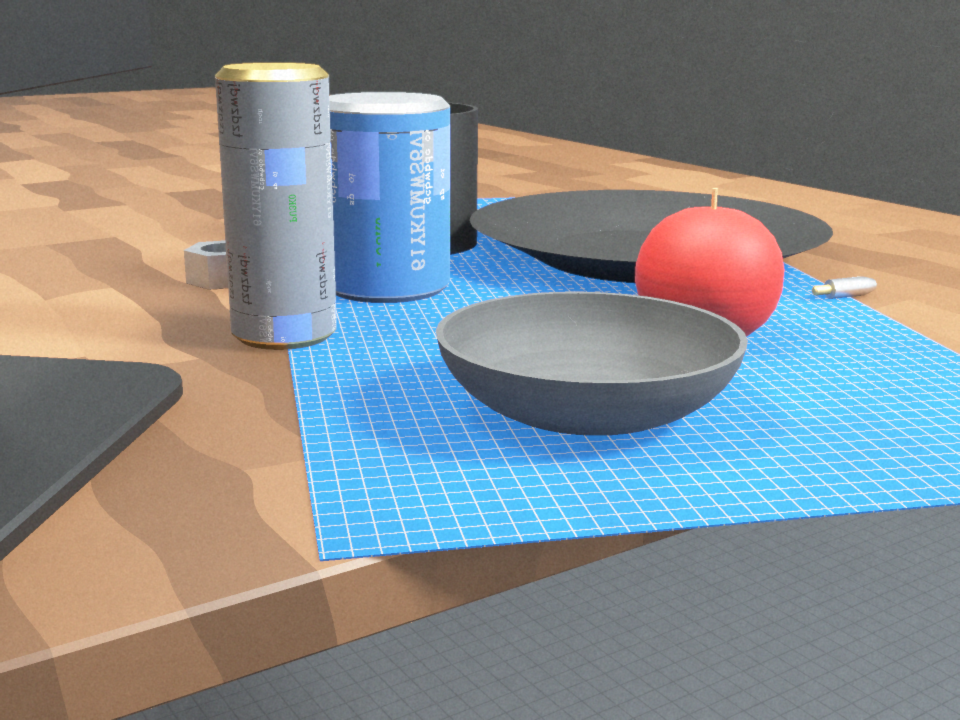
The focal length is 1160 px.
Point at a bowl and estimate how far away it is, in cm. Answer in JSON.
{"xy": [590, 353], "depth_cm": 53.5}
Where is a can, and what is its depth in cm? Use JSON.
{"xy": [277, 203], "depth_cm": 54.5}
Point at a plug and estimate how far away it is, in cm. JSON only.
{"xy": [845, 287], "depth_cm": 66.5}
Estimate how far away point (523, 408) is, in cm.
44.1
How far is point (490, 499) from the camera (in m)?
0.411
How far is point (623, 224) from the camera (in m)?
0.833
